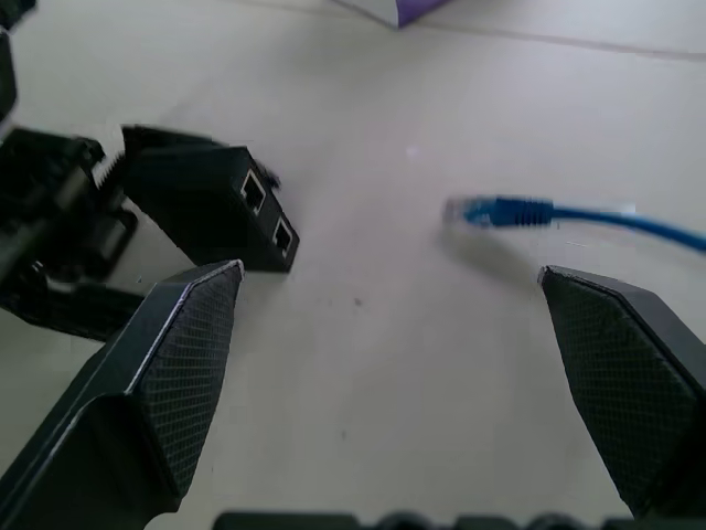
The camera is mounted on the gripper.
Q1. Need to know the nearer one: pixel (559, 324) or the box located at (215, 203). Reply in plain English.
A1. Of the box located at (215, 203) and pixel (559, 324), the one nearer the lens is pixel (559, 324).

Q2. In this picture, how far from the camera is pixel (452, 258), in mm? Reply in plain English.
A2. Pixel (452, 258) has a depth from the camera of 167 mm.

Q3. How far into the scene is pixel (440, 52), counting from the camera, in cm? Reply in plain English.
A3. Pixel (440, 52) appears at a camera distance of 24.6 cm.

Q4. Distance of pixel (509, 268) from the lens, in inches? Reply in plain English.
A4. Seen from the camera, pixel (509, 268) lies at a depth of 6.2 in.

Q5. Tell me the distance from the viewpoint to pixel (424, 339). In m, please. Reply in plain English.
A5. Pixel (424, 339) has a depth from the camera of 0.152 m.

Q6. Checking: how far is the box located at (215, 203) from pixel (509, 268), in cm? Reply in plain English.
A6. Measured in 3D, the distance from the box located at (215, 203) to pixel (509, 268) is 10.6 cm.

